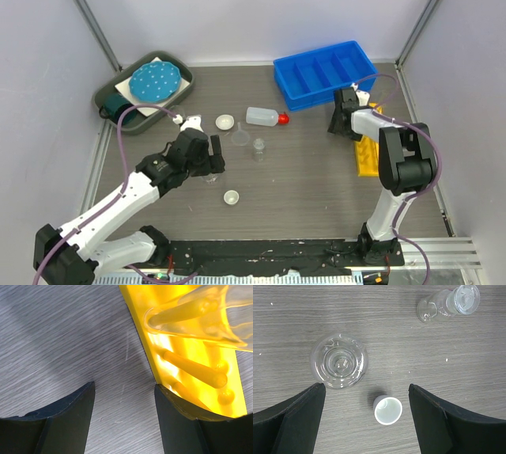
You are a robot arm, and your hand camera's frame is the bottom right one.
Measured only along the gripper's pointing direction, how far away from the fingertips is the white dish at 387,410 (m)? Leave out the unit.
0.039
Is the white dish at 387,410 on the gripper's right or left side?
right
